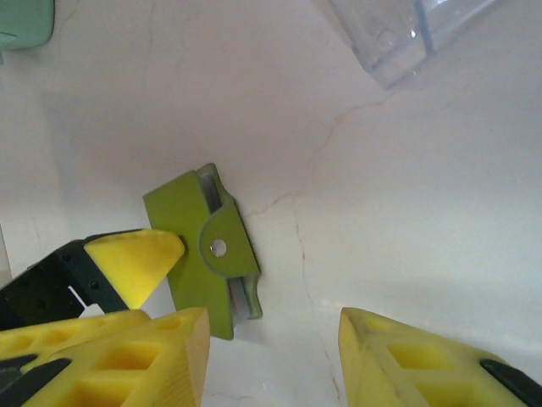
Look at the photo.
camera-to-point at [34, 175] distance (m) ... 0.450
closest to lens, the point at [218, 270] or the point at [118, 13] ... point at [218, 270]
lens-to-point at [489, 80] distance (m) ... 0.119
